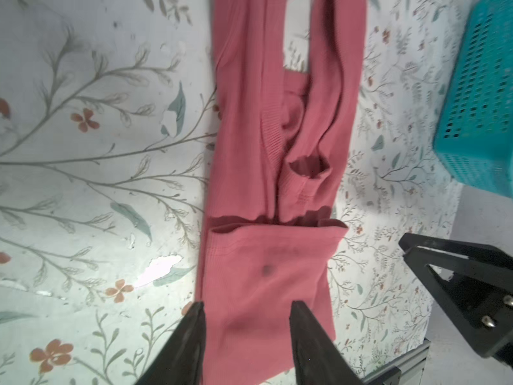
[INFO] the red-pink cloth at [272, 237] lateral position vs fingertips: 18 mm right
[INFO] forward reach from the jaw tips to the red-pink cloth at [272, 237]: 81 mm
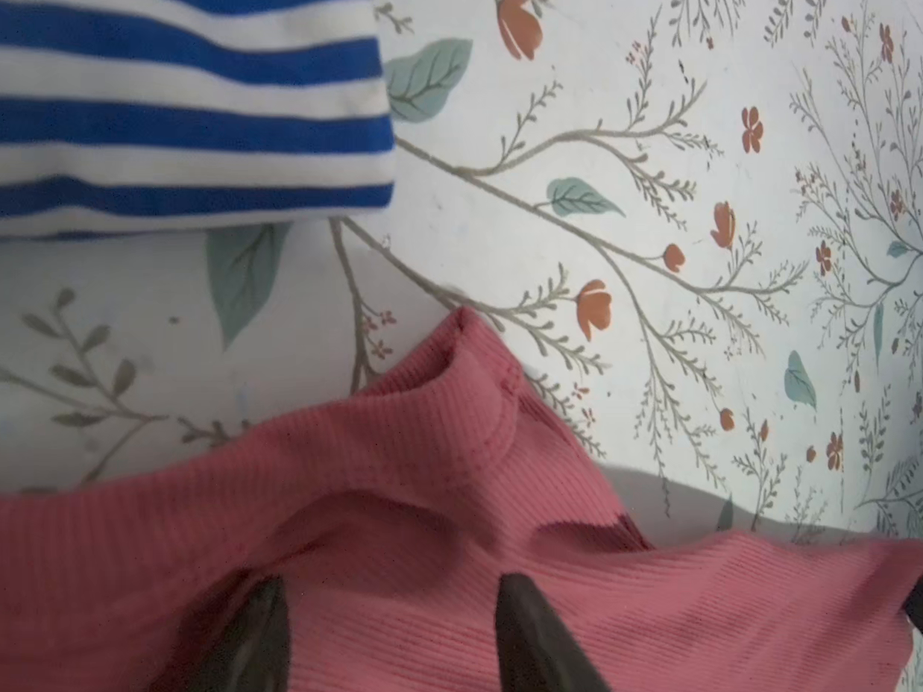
[INFO] the red-pink cloth at [357, 500] lateral position vs fingertips: 7 mm left
[INFO] forward reach from the jaw tips to the striped cloth at [14, 53]: 12 mm
